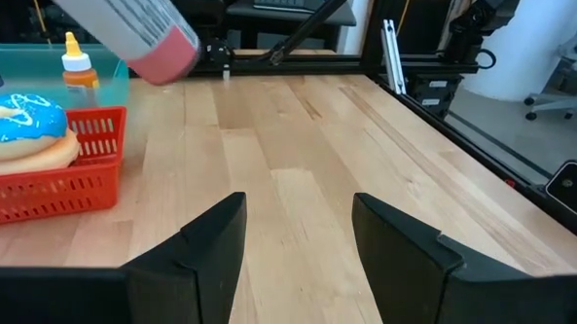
**Question:** The sauce bottle at <82, 81> on the left side of the tool? (yes/no)
**Answer:** yes

**Question:** How far forward, along the gripper's axis, is the sauce bottle at <82, 81> from the tips of the jaws? Answer in a sentence.
**Answer:** Ignoring sideways offset, the sauce bottle at <82, 81> is ahead of the fingertips along the gripper's pointing direction by 272 mm.

**Question:** Quick one: fingertip distance to the red basket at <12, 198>? Answer in a sentence.
**Answer:** Measured from the fingertips, the red basket is 266 mm away.

**Question:** State the up/down offset of the sauce bottle at <82, 81> from the gripper's pointing line in the tool frame. Answer in a sentence.
**Answer:** The TCP, moving up or down in the tool frame to center on the sauce bottle at <82, 81>, needs to go 9 mm up.

